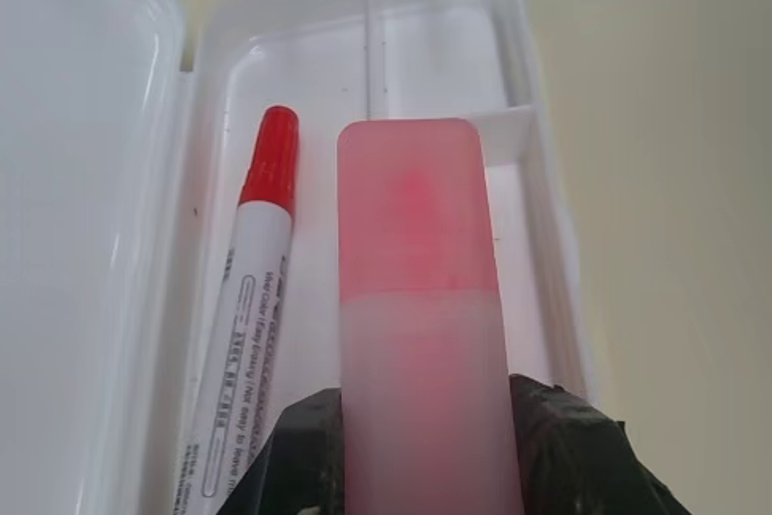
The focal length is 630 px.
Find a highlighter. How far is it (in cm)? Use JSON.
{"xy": [416, 369], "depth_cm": 9.5}
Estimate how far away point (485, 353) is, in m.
0.098
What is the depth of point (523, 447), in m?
0.090
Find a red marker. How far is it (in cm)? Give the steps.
Location: (242, 369)
Edge pixels: (202, 377), (267, 391)
Apparent span = sqrt((267 - 202)**2 + (391 - 377)**2) = 66 px
Physical span ~ 1.4 cm
Depth = focal length * physical span / apparent span = 630 * 1.4 / 66 = 13.4 cm
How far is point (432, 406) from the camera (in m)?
0.092
